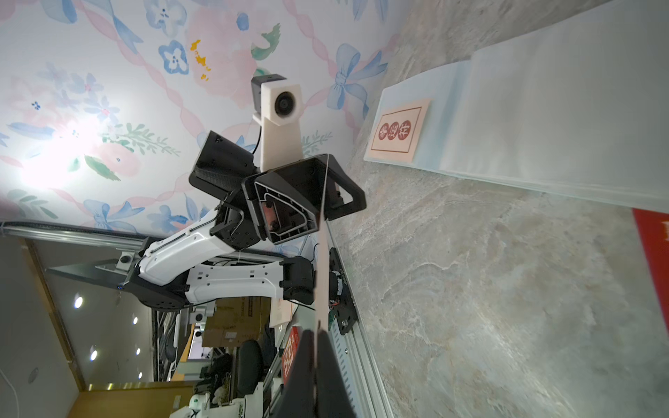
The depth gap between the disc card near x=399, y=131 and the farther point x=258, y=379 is 75 centimetres.
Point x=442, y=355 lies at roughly 30 centimetres from the camera.
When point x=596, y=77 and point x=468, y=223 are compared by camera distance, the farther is point x=468, y=223.
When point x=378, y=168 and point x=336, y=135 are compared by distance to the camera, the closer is point x=378, y=168.
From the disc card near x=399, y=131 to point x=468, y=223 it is 19 centimetres.
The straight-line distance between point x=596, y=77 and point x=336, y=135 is 53 centimetres.
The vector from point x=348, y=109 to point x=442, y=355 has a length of 57 centimetres.
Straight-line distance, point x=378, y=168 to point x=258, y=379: 117 centimetres.
